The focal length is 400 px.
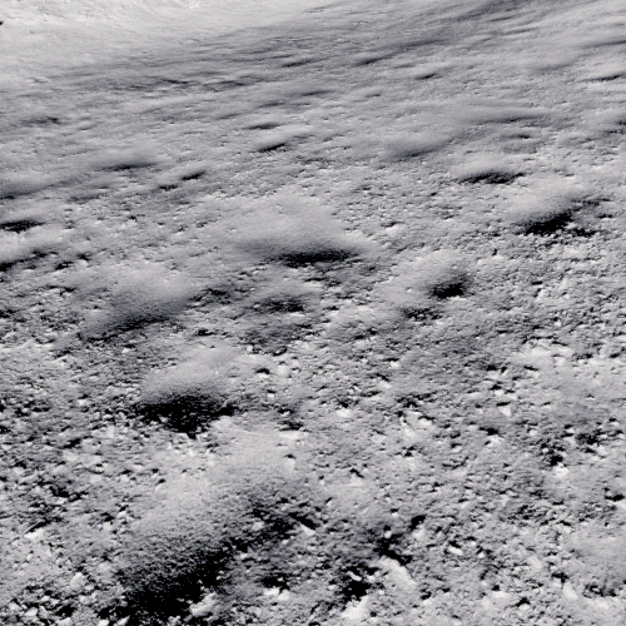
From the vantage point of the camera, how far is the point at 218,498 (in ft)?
7.39

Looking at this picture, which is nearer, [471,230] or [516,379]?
[516,379]

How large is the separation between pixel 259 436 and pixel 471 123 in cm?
560

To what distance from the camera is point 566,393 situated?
2591mm

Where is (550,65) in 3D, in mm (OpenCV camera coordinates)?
(4292, -4480, 7425)

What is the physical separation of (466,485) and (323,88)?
845cm

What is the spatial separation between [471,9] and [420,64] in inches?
212

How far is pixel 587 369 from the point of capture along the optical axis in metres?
2.70

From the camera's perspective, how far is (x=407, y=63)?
9100mm

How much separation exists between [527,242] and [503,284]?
2.20 ft

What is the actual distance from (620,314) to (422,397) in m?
1.65

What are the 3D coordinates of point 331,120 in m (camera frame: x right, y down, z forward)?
(0.30, -3.29, 6.88)

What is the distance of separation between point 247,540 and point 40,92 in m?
12.9

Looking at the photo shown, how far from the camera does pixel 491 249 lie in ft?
12.2

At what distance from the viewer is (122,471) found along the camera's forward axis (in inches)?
95.1

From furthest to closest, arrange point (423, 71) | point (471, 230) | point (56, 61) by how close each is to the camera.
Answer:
point (56, 61)
point (423, 71)
point (471, 230)

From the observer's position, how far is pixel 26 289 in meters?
3.95

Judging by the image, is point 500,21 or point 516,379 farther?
point 500,21

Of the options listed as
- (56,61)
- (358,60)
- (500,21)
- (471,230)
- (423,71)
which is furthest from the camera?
(56,61)

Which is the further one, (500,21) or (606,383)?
(500,21)

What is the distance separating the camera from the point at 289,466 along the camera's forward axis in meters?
2.37

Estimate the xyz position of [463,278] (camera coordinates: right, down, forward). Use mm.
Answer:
(1285, -292, 3474)

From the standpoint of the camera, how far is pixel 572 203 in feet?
13.4
